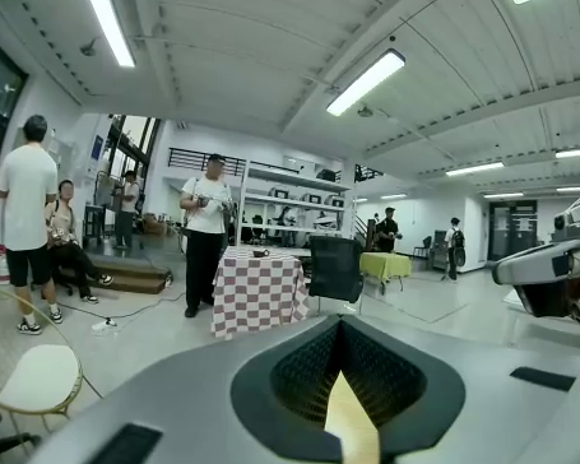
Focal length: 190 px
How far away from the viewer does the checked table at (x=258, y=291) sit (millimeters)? 1532mm
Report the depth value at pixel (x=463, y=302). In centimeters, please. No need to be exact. 228cm
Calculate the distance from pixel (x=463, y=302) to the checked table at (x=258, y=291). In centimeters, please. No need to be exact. 326cm
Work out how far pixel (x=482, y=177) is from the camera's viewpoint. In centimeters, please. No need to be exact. 352cm
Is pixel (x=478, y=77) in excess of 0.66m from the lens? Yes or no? yes
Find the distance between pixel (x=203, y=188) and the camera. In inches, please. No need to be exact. 82in
